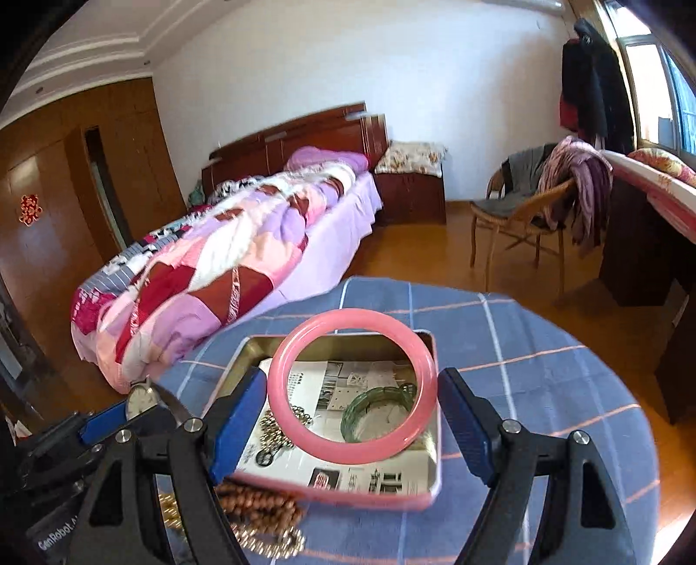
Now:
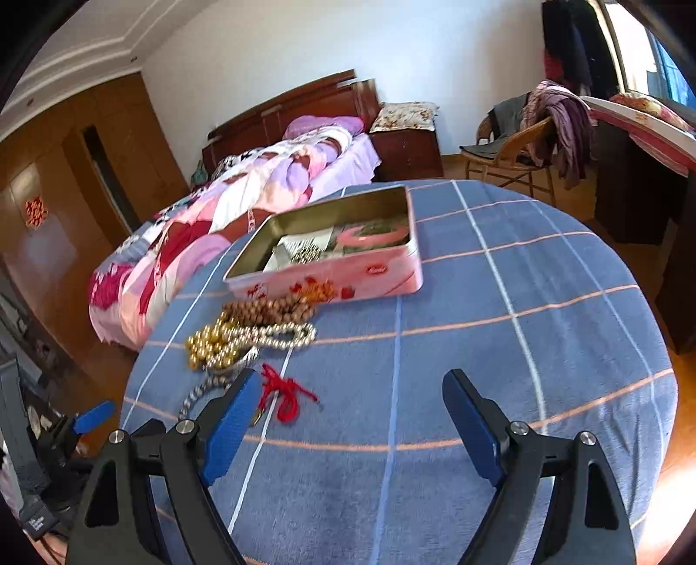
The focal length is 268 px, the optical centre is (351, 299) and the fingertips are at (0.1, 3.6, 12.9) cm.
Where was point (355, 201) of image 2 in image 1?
[359, 339]
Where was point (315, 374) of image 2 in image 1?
out of view
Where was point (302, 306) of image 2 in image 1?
[289, 512]
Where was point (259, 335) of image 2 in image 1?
[236, 530]
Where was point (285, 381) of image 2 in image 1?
out of view
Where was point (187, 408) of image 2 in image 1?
out of view
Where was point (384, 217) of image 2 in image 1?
[394, 360]
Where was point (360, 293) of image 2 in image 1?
[360, 505]
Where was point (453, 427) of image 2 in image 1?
out of view
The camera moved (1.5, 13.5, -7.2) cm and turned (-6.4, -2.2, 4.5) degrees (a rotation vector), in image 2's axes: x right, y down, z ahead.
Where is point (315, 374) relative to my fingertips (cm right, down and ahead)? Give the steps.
Match in image 1: out of view, so can't triangulate
Estimated depth: about 19.5 cm
Right of the camera: about -2.7 cm
Down from the camera: about 5.7 cm
Offset = (right, down, depth) - fingertips = (-2.7, 5.7, 19.5) - (0.1, 3.6, 12.9) = (-2.8, 2.1, 6.6) cm
Between the fingers? no
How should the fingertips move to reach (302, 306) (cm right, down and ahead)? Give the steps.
Match in image 1: (289, 512)
Lens distortion: too large to triangulate
Estimated depth: about 23.5 cm
Right of the camera = (x - centre x) * depth / focal length = (302 - 351) * 23.5 / 268 = -4.3 cm
Down from the camera = (y - centre y) * depth / focal length = (306 - 299) * 23.5 / 268 = 0.6 cm
Offset = (right, down, depth) - fingertips = (-4.3, 0.6, 23.5) - (0.1, 3.6, 12.9) = (-4.4, -3.0, 10.6) cm
Between the fingers? no
